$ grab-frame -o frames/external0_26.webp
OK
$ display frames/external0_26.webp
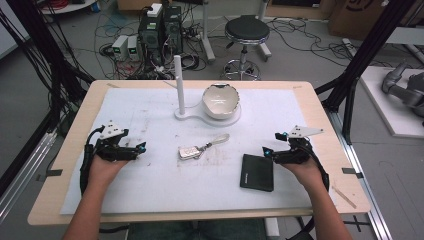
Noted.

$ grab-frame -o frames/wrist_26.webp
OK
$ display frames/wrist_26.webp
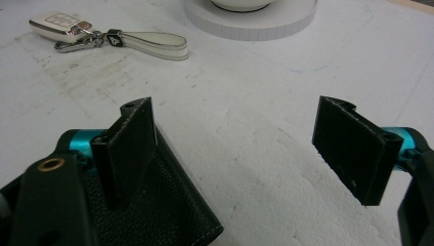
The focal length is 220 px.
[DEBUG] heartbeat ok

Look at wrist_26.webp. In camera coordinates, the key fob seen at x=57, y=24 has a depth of twenty-three centimetres.
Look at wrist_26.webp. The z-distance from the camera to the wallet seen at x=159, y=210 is twelve centimetres.
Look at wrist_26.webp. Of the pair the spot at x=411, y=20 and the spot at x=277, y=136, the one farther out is the spot at x=411, y=20.
